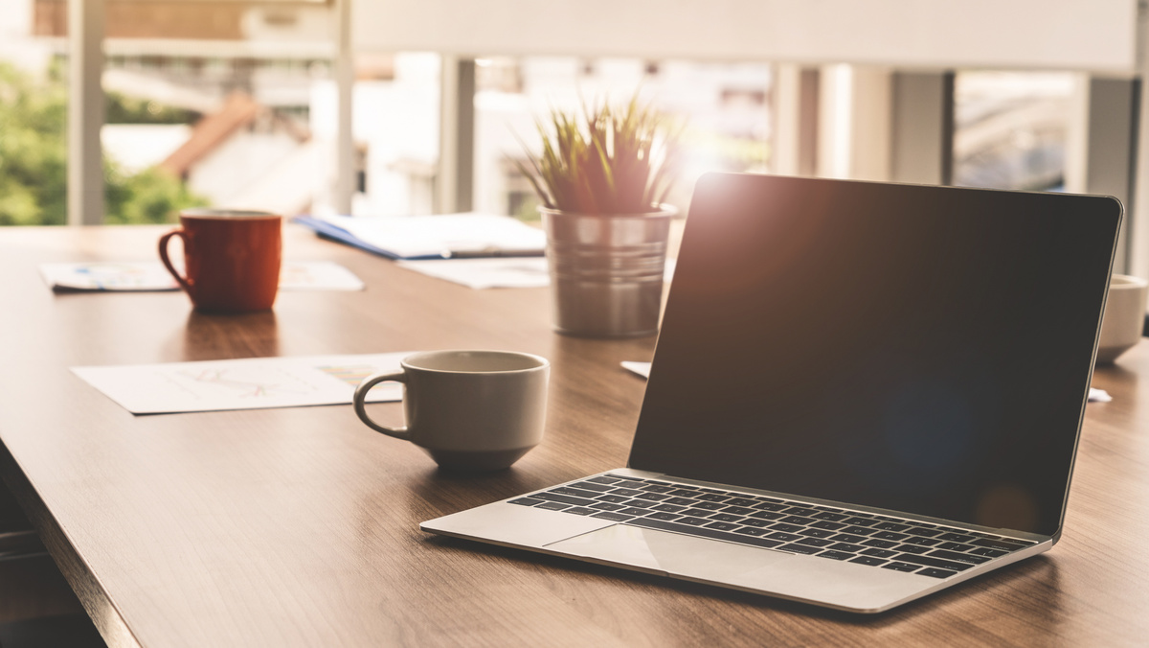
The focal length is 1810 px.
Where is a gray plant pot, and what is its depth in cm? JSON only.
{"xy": [607, 270], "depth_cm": 158.0}
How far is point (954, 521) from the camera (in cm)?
97.9
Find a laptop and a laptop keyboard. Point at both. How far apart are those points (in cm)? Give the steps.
Laptop: pixel (845, 393), depth: about 105.0 cm
Laptop keyboard: pixel (780, 523), depth: about 97.8 cm
Offset across the image: about 8.2 cm
Depth offset = 105.0 - 97.8 = 7.2 cm
Straight-line distance = sqrt(offset across the image^2 + depth offset^2) = sqrt(8.2^2 + 7.2^2) = 10.9 cm
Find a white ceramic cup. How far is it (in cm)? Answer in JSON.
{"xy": [467, 406], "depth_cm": 108.2}
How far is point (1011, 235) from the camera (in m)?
1.019
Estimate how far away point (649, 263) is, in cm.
159.1
